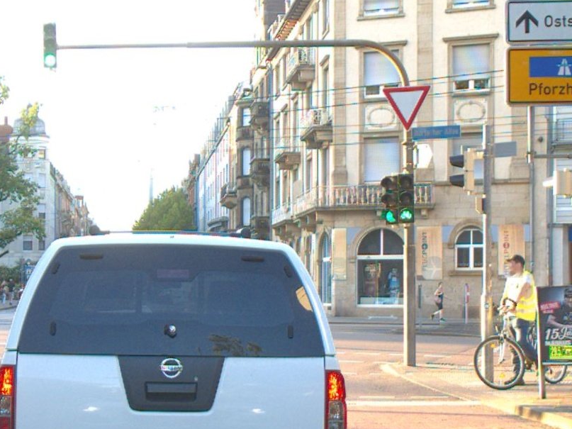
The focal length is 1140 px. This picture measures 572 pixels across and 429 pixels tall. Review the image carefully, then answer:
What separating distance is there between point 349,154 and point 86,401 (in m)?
46.9

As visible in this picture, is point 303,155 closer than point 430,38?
No

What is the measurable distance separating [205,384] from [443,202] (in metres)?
45.8

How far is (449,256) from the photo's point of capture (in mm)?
50415

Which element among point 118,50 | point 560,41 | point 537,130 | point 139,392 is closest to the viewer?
point 139,392

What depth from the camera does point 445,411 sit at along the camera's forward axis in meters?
13.0

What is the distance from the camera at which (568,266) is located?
4942 centimetres

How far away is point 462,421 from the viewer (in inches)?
477

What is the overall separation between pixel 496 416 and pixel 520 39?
165 inches

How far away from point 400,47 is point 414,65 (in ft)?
3.32

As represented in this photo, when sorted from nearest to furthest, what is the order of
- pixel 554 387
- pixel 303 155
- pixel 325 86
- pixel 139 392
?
pixel 139 392 < pixel 554 387 < pixel 325 86 < pixel 303 155

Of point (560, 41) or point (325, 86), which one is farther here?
point (325, 86)

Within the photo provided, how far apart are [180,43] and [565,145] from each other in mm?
31263

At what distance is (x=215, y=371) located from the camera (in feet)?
17.8

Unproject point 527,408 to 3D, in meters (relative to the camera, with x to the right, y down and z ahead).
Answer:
(2.59, 1.99, 12.50)

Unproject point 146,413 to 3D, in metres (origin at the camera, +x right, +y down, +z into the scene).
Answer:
(-0.66, 0.90, 5.38)

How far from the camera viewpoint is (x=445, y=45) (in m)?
51.0

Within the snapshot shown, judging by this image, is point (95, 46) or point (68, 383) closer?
point (68, 383)

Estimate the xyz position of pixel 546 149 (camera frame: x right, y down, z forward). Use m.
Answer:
(10.87, -2.55, 49.48)

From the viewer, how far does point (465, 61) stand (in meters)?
50.9

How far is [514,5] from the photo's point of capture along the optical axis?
13.7m

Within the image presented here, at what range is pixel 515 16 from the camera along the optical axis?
44.7 ft

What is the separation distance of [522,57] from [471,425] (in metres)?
4.25
